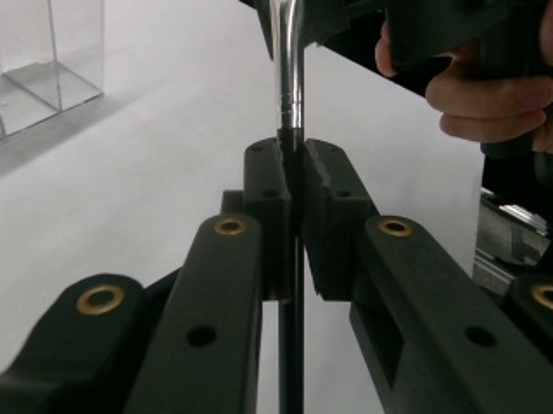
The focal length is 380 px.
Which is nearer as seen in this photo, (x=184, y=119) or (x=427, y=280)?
(x=427, y=280)

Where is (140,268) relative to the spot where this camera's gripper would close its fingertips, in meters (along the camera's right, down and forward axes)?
(-0.076, 0.038, 0.094)

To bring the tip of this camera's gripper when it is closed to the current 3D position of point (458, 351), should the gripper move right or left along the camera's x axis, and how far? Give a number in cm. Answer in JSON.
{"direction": "right", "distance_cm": 2.0}

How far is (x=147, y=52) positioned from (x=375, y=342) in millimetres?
353

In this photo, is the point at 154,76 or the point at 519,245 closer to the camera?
the point at 154,76

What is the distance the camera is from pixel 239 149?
0.971 feet

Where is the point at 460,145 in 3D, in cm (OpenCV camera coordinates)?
(20.3, -6.8, 41.7)

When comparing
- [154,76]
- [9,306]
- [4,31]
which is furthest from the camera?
[154,76]

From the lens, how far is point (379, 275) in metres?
0.068

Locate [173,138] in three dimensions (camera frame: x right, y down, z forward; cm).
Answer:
(-7.7, -5.1, 28.0)

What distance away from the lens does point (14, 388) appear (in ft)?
0.124

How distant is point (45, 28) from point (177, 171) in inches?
4.38

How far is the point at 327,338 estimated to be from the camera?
21.0 cm

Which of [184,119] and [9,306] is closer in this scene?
[9,306]

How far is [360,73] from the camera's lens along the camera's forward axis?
468 millimetres

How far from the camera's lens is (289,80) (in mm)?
94

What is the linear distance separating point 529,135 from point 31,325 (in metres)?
0.274

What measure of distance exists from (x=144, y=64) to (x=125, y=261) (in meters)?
0.209

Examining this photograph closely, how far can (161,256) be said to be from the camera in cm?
21.1

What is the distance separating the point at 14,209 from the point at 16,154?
4.4 centimetres

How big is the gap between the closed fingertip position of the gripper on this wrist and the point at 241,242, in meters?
0.039

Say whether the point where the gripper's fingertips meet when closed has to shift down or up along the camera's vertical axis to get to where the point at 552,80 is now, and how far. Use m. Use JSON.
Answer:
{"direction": "up", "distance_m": 0.059}

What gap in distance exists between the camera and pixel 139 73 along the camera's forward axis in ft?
1.057

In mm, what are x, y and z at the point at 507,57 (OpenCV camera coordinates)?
(114, -74, 185)

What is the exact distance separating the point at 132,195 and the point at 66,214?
0.039 meters

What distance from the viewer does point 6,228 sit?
192 mm

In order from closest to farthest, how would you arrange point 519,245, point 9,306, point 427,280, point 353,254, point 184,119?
point 427,280 → point 353,254 → point 9,306 → point 184,119 → point 519,245
